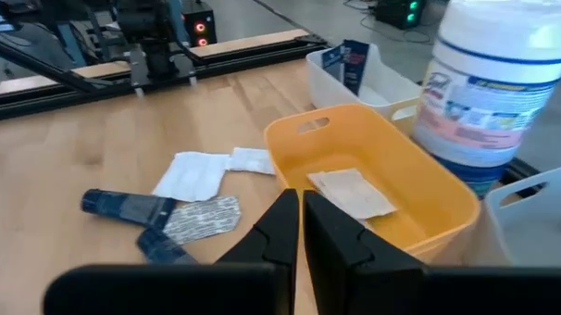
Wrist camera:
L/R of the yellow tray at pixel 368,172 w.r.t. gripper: right
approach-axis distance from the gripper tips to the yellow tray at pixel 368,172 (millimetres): 260
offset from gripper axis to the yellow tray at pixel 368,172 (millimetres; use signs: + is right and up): 111, -108
